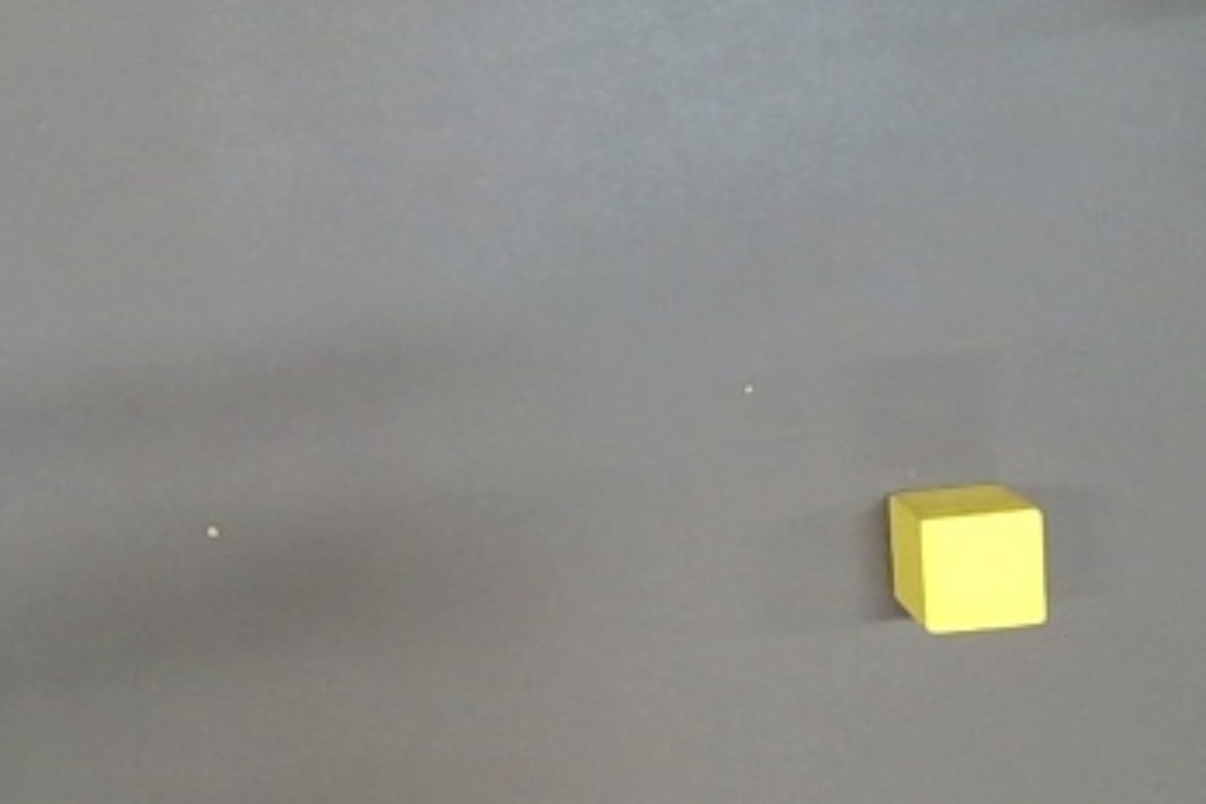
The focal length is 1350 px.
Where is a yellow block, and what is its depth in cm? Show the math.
Location: (961, 542)
Edge pixels: (896, 565), (1044, 551)
Size in pixels = √((1044 - 896)² + (565 - 551)²) = 149 px
Real size ≈ 5.9 cm
Distance from the camera = focal length · real size / size in pixels = 1350 · 5.9 / 149 = 53.5 cm
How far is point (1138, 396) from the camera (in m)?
0.585
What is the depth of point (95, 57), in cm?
57.6
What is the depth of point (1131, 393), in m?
0.585
